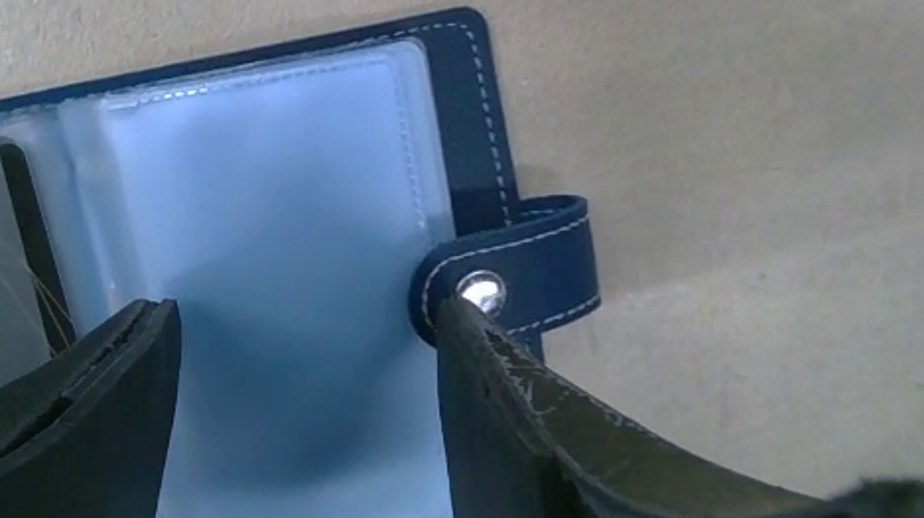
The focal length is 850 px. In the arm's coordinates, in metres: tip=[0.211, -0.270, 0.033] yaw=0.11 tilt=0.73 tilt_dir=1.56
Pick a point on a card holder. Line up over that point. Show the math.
Card holder: at (276, 186)
Spot straight below the gripper: (301, 301)
Gap right in the picture ≈ -0.005 m
Gap up in the picture ≈ 0.023 m
Picture right, in the arm's axes = (cos(yaw), sin(yaw)) = (cos(0.11), sin(0.11)) = (0.994, 0.110)
Picture up, in the arm's axes = (-sin(yaw), cos(yaw)) = (-0.110, 0.994)
Move = gap right × picture right + gap up × picture up = -0.005 × (0.994, 0.110) + 0.023 × (-0.110, 0.994) = (-0.008, 0.022) m
Target = tip + move = (0.211, -0.270) + (-0.008, 0.022) = (0.203, -0.248) m
Distance to move = √((-0.008)² + 0.022²) = 0.023 m
Lined up before the move (within 0.02 m)? 0.023 ≥ 0.02, so no
